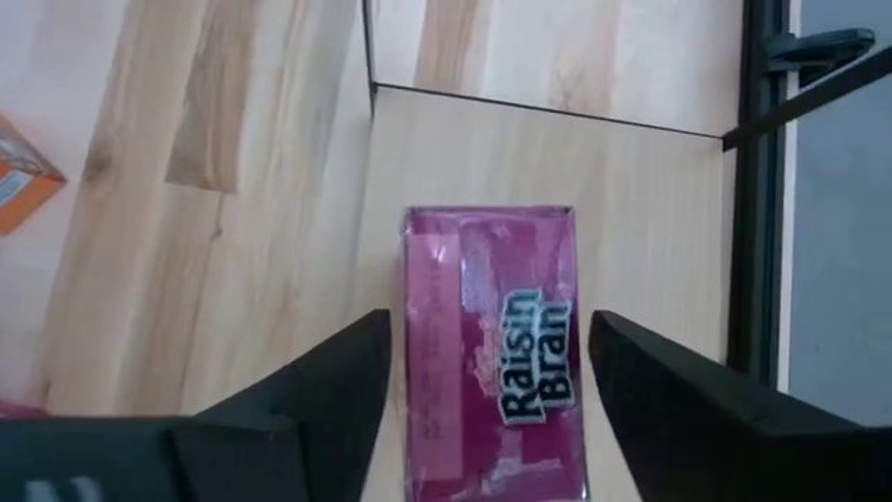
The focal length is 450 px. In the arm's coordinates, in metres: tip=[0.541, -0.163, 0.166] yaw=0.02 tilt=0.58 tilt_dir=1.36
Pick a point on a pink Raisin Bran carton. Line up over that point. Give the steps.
Pink Raisin Bran carton: pixel (494, 392)
Where the gripper would land: (490, 329)
Error right in the image ≈ -0.002 m
Error up in the image ≈ -0.013 m
Image right, in the arm's axes = (cos(yaw), sin(yaw)) = (cos(0.02), sin(0.02)) = (1.000, 0.020)
Image up, in the arm's axes = (-sin(yaw), cos(yaw)) = (-0.020, 1.000)
Move = error right × image right + error up × image up = -0.002 × (1.000, 0.020) + (-0.013) × (-0.020, 1.000) = (-0.002, -0.013) m
Goal = tip + move = (0.541, -0.163) + (-0.002, -0.013) = (0.539, -0.176) m
Length of the move = √((-0.002)² + (-0.013)²) = 0.013 m
Lined up to begin with (within 0.02 m)? 0.013 < 0.02, so yes
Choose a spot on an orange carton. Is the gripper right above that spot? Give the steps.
Orange carton: pixel (32, 180)
Where the gripper would land: (490, 329)
Error right in the image ≈ -0.205 m
Error up in the image ≈ 0.078 m
Image right, in the arm's axes = (cos(yaw), sin(yaw)) = (cos(0.02), sin(0.02)) = (1.000, 0.020)
Image up, in the arm's axes = (-sin(yaw), cos(yaw)) = (-0.020, 1.000)
Move = error right × image right + error up × image up = -0.205 × (1.000, 0.020) + 0.078 × (-0.020, 1.000) = (-0.207, 0.074) m
Goal = tip + move = (0.541, -0.163) + (-0.207, 0.074) = (0.334, -0.089) m
Length of the move = √((-0.207)² + 0.074²) = 0.220 m
Lined up (within 0.02 m)? 0.220 ≥ 0.02, so no
